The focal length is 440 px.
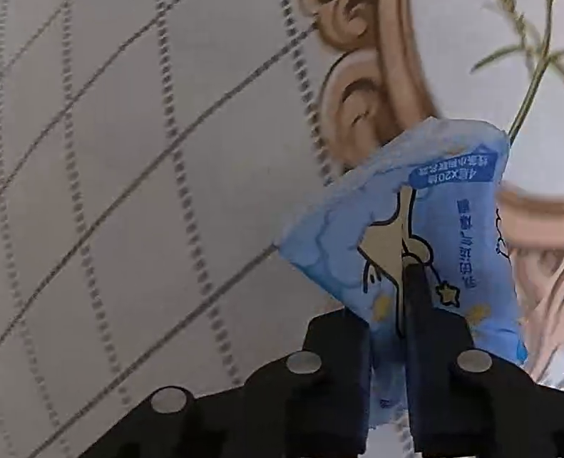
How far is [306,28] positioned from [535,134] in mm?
95

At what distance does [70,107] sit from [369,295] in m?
0.16

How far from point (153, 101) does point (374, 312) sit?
0.12 m

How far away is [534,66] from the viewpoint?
13.5 centimetres

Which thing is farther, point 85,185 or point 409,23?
point 85,185

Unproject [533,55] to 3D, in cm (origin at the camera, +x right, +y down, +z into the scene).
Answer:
(9.2, -6.4, 13.5)

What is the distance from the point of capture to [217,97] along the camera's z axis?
164mm

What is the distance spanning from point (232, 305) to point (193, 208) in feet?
0.13

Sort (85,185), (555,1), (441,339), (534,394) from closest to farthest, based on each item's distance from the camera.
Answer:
(534,394), (441,339), (555,1), (85,185)

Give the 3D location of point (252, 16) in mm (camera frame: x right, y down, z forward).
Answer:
(-15, -83, 161)

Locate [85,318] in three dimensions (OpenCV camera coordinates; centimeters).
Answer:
(-8.9, 4.1, 18.0)

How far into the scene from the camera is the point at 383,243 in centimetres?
10.3

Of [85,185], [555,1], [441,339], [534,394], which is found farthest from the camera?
[85,185]

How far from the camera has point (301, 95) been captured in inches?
6.15

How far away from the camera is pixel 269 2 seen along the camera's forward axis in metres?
0.16

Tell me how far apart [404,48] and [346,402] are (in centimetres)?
12.5

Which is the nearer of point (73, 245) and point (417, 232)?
point (417, 232)

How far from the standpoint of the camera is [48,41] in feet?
0.62

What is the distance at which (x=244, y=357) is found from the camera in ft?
0.53

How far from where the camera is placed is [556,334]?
0.13 m

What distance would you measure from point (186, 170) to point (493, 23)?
0.13 m

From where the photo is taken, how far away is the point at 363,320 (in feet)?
0.33

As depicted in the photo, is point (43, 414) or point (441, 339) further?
point (43, 414)
